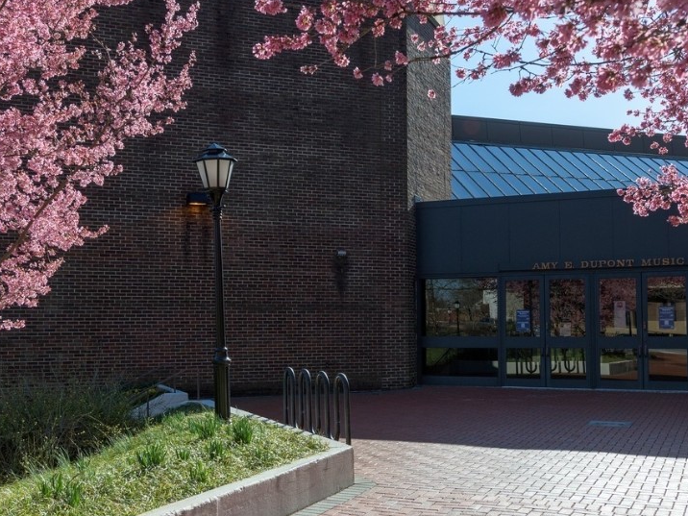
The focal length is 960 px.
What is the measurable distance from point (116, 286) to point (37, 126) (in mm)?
9882

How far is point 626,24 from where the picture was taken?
3911 mm

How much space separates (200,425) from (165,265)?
8.72 meters

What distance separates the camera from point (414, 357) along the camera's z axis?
1957 cm

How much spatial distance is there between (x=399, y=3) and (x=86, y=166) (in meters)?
4.49

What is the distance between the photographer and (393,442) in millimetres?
11518

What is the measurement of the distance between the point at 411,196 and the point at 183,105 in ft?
34.6

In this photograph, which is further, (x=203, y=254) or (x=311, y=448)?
(x=203, y=254)

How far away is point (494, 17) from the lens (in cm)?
390

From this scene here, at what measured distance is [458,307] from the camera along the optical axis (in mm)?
19730

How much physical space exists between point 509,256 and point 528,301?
3.18ft

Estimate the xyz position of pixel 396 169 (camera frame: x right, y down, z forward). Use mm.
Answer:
(1048, -1772, 19105)

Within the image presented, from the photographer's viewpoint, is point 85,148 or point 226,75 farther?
point 226,75

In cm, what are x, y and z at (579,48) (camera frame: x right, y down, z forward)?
(114, -101, 459)

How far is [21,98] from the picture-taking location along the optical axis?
16.0 m

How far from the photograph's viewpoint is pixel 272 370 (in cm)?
1776

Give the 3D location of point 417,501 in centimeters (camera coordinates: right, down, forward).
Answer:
(61, 201, 795)

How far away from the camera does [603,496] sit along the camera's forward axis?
8.08 metres

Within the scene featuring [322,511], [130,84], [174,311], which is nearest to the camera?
[322,511]

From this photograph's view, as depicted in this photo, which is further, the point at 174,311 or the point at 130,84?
the point at 174,311

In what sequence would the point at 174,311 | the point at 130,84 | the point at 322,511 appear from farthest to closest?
the point at 174,311
the point at 130,84
the point at 322,511

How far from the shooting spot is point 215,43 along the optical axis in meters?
17.6

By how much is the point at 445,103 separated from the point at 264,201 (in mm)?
6591
